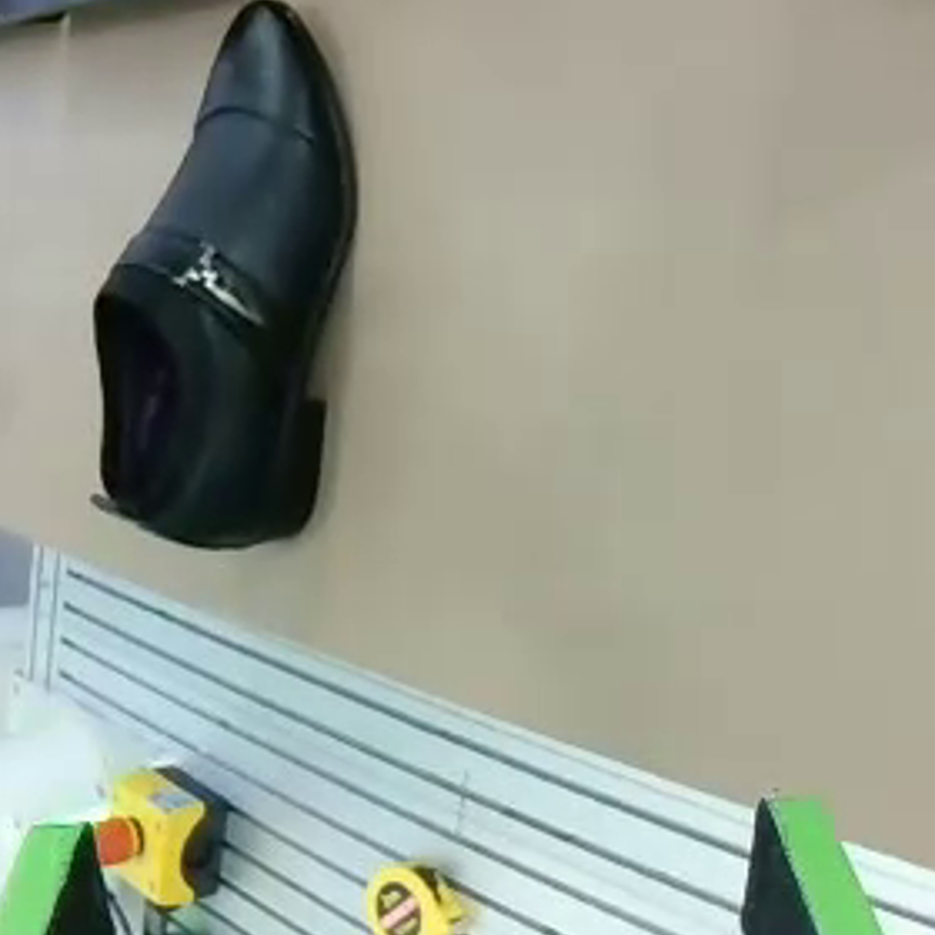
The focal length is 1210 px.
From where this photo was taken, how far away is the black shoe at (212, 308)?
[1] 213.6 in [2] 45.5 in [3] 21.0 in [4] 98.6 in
3
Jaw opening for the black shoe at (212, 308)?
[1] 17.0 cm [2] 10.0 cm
2
